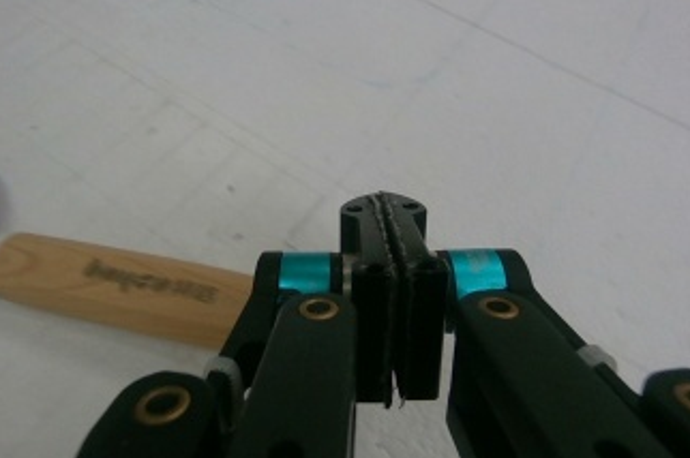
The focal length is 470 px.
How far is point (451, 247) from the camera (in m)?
0.157
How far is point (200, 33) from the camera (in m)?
0.208
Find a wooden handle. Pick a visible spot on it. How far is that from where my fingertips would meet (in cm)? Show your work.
Where the fingertips would meet: pixel (366, 251), depth ≈ 11.2 cm
Wooden handle: pixel (161, 296), depth ≈ 12.6 cm
Ahead = object depth − fingertip depth = 12.6 − 11.2 = 1.4 cm
Right of the fingertips ≈ -5.4 cm
Down from the fingertips ≈ 1.3 cm
Straight-line distance = √(ahead² + right² + down²) = √(1.4² + (-5.4)² + 1.3²) = 5.7 cm
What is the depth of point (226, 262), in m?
0.150
